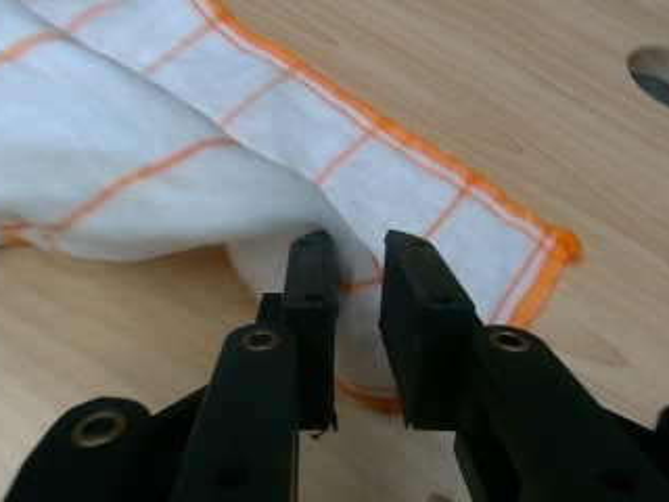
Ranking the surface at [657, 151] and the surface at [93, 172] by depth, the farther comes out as the surface at [657, 151].
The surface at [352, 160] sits 7.2 inches from the camera.
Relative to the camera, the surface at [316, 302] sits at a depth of 3.1 inches.
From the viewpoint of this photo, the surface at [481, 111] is 8.1 inches away.
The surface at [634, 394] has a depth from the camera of 6.0 inches.
